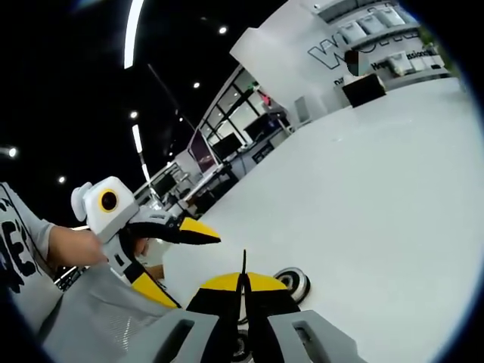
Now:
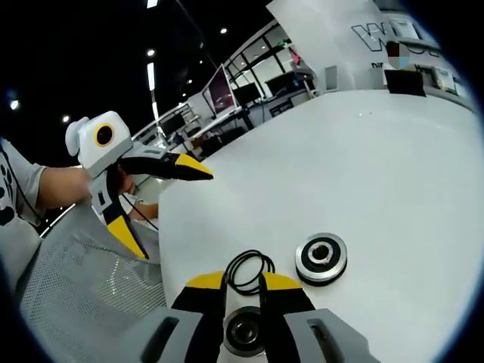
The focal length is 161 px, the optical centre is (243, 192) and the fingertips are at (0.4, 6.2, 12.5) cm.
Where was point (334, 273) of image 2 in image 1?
[297, 295]
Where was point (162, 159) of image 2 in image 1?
[167, 225]
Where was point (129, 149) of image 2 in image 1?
[135, 213]
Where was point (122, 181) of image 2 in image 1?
[134, 244]
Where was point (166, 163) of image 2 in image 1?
[172, 229]
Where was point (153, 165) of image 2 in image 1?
[160, 230]
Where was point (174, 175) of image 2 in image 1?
[182, 240]
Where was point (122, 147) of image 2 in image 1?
[129, 212]
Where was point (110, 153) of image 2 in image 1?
[118, 218]
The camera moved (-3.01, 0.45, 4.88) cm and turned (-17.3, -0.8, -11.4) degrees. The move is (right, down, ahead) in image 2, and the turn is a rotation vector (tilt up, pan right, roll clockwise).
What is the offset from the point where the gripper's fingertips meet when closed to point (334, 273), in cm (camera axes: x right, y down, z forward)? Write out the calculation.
Match in image 1: (297, 295)
Lens distortion: too large to triangulate
Depth by eye ≈ 8.9 cm
Right of the camera ≈ 6.4 cm
Down from the camera ≈ 5.7 cm
From the fingertips = (right, down, depth) - fingertips = (6.4, 5.7, 8.9) - (0.4, 6.2, 12.5) = (6.0, -0.5, -3.6) cm
Between the fingers? no
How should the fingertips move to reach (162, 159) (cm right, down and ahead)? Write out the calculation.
Match in image 1: (167, 225)
Lens distortion: too large to triangulate
Depth by eye ≈ 16.9 cm
Right of the camera ≈ -9.5 cm
Down from the camera ≈ -3.9 cm
From the fingertips = (right, down, depth) - fingertips = (-9.5, -3.9, 16.9) - (0.4, 6.2, 12.5) = (-9.9, -10.1, 4.4) cm
Between the fingers? no
